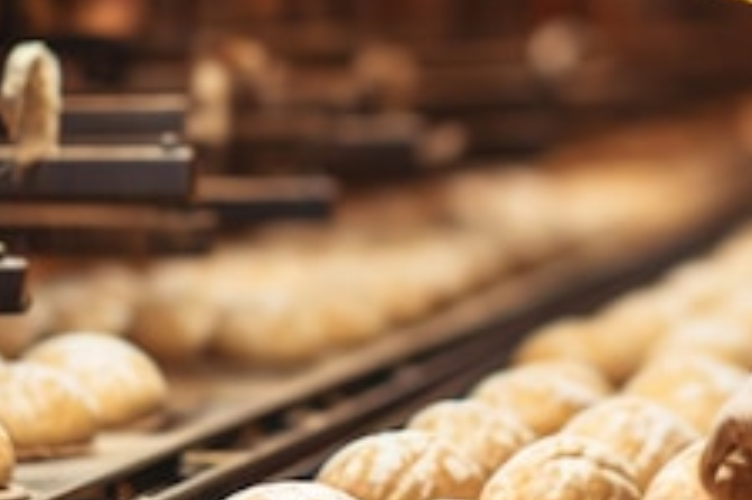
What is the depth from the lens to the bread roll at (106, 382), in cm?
377.0
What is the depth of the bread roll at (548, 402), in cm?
363.1
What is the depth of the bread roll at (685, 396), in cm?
376.8
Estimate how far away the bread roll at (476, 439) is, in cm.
328.5
